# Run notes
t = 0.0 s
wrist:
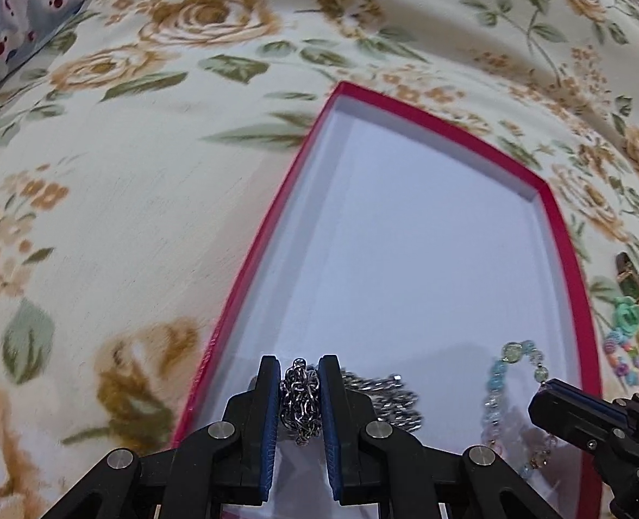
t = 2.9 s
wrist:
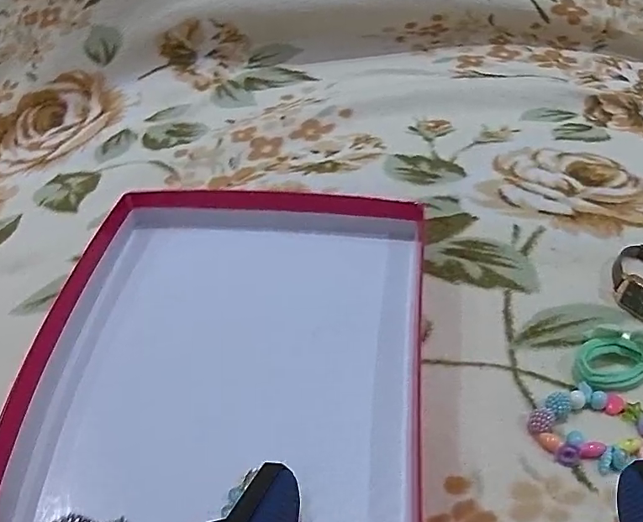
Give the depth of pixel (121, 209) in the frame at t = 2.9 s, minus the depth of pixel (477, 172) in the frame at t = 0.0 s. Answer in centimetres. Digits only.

8

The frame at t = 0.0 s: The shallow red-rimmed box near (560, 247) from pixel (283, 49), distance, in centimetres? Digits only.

37

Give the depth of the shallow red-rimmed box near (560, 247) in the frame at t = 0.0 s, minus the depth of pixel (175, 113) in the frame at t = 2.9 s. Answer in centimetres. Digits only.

-29

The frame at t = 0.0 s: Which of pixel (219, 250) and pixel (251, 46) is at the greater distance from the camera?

pixel (251, 46)

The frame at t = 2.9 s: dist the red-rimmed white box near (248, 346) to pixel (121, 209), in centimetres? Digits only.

15

